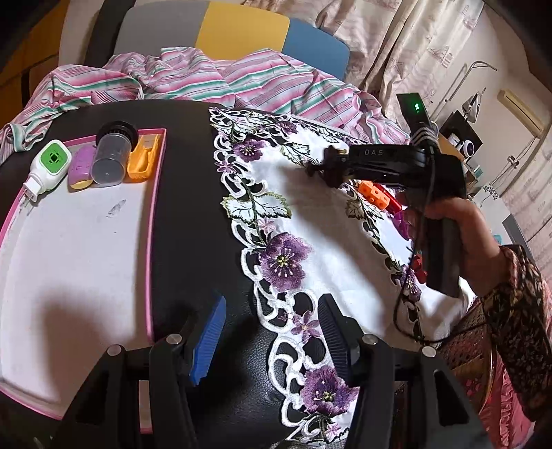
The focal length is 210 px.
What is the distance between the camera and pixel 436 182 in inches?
5.59

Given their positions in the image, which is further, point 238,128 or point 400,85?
point 400,85

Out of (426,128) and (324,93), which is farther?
(324,93)

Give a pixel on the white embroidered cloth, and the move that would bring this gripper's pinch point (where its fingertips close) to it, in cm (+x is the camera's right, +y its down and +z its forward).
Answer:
(311, 221), offset (4.6, -5.8, 11.1)

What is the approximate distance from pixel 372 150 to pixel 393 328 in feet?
0.618

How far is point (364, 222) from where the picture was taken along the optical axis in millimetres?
286

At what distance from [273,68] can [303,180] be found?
599 millimetres

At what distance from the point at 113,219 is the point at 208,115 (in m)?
0.269

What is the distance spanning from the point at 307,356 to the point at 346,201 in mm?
227

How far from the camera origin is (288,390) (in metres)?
0.129

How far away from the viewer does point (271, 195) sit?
24.7cm

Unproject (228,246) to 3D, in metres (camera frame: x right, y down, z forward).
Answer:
(-0.037, 0.005, 0.185)

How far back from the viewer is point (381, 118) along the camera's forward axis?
618 mm

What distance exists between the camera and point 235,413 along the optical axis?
108 millimetres

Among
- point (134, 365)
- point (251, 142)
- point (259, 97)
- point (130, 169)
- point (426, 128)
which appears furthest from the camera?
point (259, 97)

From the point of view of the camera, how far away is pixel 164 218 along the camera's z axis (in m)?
0.178

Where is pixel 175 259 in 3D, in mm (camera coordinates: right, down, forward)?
(-78, 15, 160)

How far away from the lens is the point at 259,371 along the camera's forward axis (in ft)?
0.435
